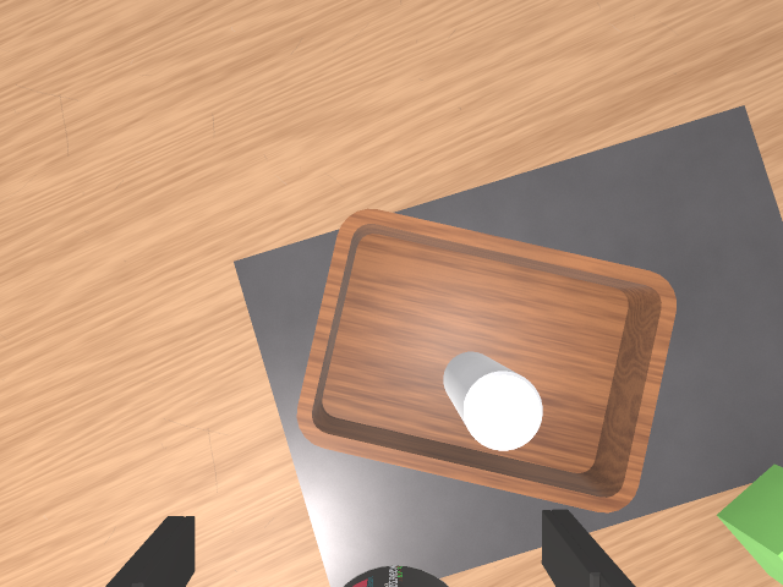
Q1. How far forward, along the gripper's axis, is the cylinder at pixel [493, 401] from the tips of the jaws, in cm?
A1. 6.6 centimetres.

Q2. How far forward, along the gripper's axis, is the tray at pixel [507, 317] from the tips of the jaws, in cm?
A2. 14.7 centimetres.

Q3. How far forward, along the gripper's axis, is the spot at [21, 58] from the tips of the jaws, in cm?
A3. 17.1 centimetres.

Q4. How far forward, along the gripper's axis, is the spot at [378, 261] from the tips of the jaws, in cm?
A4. 15.2 centimetres.

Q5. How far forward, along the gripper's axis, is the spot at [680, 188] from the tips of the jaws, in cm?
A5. 14.8 centimetres.

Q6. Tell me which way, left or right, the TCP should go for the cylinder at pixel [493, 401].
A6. Right.

